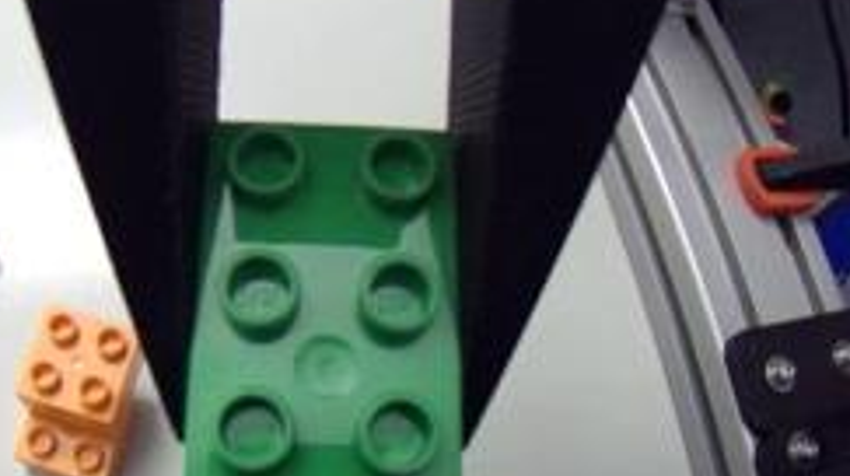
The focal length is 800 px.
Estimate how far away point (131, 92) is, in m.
0.078
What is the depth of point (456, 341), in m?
0.094
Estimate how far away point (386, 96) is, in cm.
33.1
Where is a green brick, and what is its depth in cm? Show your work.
Location: (323, 376)
Endpoints: (189, 382), (455, 390)
Size in the image = √((455 - 189)² + (390 - 382)²) = 266 px
Physical size ≈ 3.1 cm
Depth = focal length × physical size / size in the image = 800 × 3.1 / 266 = 9.3 cm
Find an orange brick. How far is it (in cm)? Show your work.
Location: (82, 365)
Endpoints: (68, 428), (96, 316)
Size in the image = √((96 - 68)² + (428 - 316)²) = 115 px
Physical size ≈ 3.5 cm
Depth = focal length × physical size / size in the image = 800 × 3.5 / 115 = 24.3 cm
